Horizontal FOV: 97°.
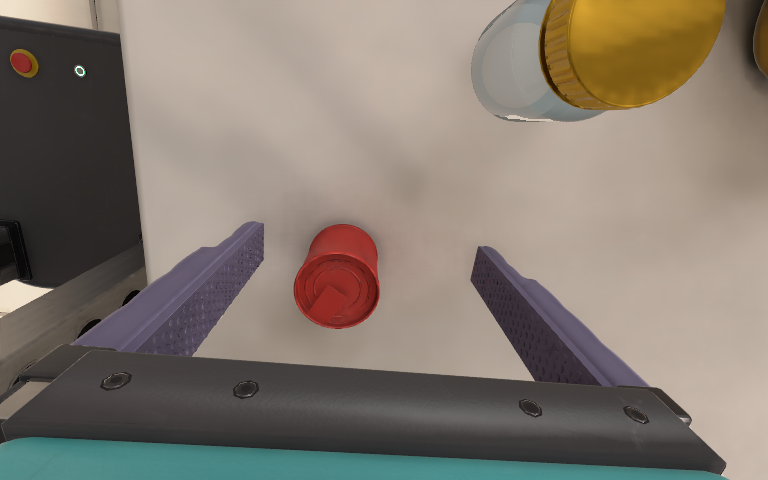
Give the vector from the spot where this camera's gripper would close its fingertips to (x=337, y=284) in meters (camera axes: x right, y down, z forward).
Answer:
(-0.020, 0.018, -0.011)

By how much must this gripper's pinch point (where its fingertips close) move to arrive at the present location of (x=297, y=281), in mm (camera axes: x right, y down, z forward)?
(-42, 16, -15)

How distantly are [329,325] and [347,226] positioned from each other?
0.069 m

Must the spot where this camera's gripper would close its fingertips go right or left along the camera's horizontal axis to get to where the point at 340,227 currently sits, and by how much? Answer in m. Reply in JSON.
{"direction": "left", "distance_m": 0.022}

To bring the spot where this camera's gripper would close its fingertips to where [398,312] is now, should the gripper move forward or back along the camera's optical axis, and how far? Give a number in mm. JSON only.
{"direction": "forward", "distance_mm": 56}

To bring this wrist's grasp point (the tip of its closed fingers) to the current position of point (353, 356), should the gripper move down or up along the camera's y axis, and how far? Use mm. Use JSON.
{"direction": "down", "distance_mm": 87}

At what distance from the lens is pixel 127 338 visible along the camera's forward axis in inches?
3.57

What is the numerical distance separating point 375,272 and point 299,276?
1.72 inches

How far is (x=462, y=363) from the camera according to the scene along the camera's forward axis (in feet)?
0.929

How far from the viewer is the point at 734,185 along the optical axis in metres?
0.242

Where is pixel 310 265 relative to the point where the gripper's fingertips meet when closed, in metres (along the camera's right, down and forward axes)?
(-0.034, 0.007, -0.015)

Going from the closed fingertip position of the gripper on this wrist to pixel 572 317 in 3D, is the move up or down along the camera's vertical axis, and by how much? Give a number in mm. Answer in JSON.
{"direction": "down", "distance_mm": 23}

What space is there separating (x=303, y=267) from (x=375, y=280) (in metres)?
0.041

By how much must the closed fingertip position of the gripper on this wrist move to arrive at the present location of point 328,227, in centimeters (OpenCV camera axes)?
(-3.1, -1.6, 2.8)

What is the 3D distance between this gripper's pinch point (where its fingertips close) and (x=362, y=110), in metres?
0.090

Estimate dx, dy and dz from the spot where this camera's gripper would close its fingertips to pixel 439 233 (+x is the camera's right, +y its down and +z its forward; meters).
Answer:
(0.047, -0.012, 0.036)

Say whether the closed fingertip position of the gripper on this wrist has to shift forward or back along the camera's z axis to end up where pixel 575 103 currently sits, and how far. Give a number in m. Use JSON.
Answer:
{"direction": "back", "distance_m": 0.072}

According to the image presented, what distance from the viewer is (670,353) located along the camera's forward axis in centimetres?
28.9

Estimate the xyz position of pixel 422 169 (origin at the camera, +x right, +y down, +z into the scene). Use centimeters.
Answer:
(2.6, -4.7, 22.8)

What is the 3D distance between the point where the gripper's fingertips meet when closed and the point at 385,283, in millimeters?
54
